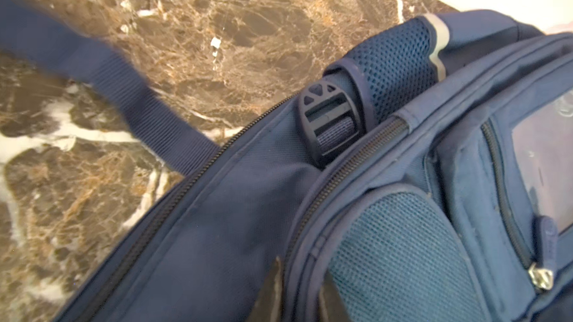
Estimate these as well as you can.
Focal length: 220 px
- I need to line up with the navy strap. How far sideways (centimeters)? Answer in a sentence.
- The horizontal offset in the image from the tool tip to the navy strap is 13.0 centimetres to the left.
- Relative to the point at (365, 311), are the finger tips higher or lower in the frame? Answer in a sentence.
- The finger tips are higher in the frame.
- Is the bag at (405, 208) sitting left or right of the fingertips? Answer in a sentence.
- To grasp the bag, the jaws have to slide right.
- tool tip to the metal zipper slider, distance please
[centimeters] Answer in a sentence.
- Measured at the fingertips, my distance to the metal zipper slider is 14.8 centimetres.
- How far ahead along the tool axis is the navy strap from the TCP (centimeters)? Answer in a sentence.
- Counting only the direction the gripper points, the navy strap is ahead of the jaw tips by 6.3 centimetres.
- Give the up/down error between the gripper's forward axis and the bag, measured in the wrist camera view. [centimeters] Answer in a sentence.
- In the gripper's frame, the bag sits relative to its pointing line, up or down, at 3.1 centimetres up.
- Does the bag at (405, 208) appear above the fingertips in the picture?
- Yes.
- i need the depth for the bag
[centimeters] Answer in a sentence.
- Judging by eye, the bag is 8.3 centimetres from the camera.
